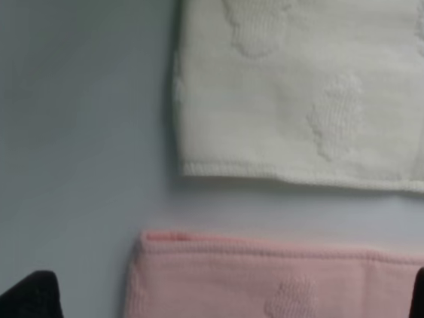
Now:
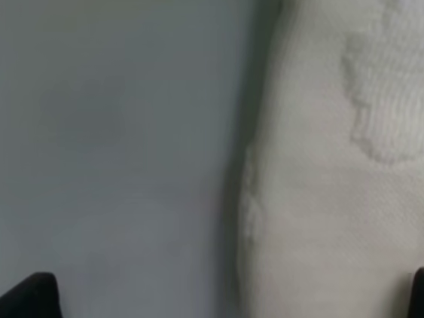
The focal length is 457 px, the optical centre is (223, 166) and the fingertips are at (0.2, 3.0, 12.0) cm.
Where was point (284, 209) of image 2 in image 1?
[196, 83]
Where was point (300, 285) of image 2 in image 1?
[209, 128]
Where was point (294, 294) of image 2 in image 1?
[205, 133]
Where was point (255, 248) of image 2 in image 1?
[181, 106]
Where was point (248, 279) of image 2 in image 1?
[179, 125]
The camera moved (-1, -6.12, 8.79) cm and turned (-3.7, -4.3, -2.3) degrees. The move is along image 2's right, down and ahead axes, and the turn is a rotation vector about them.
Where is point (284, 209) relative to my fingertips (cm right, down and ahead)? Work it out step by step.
In image 1: (196, 83)
Lens distortion: small
Without the rotation = (196, 83) rotated by (3.7, 4.3, 2.3) degrees = (234, 52)
Parallax in y = 52 - 209 = -157 px
Pixels from centre = 52 - 166 = -114 px
Depth = (focal length * move down - pixels from centre * move ahead) / parallax = (457 * (-6.12) - (-114) * 8.79) / (-157) = (-2796.84 - (-1002.06)) / (-157) = -1794.78 / (-157) = 11.4 cm
Right of the camera = (x - centre x) * depth / focal length = (284 - 223) * 11.4 / 457 = 1.5 cm
Down from the camera = (y - centre y) * depth / focal length = (209 - 166) * 11.4 / 457 = 1.1 cm
Offset = (right, down, depth) - fingertips = (1.5, 1.1, 11.4) - (0.2, 3.0, 12.0) = (1.3, -1.9, -0.6) cm
Between the fingers? no
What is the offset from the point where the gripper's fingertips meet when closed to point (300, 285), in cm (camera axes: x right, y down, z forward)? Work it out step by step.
In image 1: (209, 128)
Lens distortion: small
Without the rotation = (209, 128) rotated by (3.7, 4.3, 2.3) degrees = (245, 98)
Parallax in y = 98 - 285 = -187 px
Pixels from centre = 98 - 166 = -68 px
Depth = (focal length * move down - pixels from centre * move ahead) / parallax = (457 * (-6.12) - (-68) * 8.79) / (-187) = (-2796.84 - (-597.72)) / (-187) = -2199.12 / (-187) = 11.8 cm
Right of the camera = (x - centre x) * depth / focal length = (300 - 223) * 11.8 / 457 = 2.0 cm
Down from the camera = (y - centre y) * depth / focal length = (285 - 166) * 11.8 / 457 = 3.1 cm
Offset = (right, down, depth) - fingertips = (2.0, 3.1, 11.8) - (0.2, 3.0, 12.0) = (1.8, 0.1, -0.2) cm
Between the fingers? yes
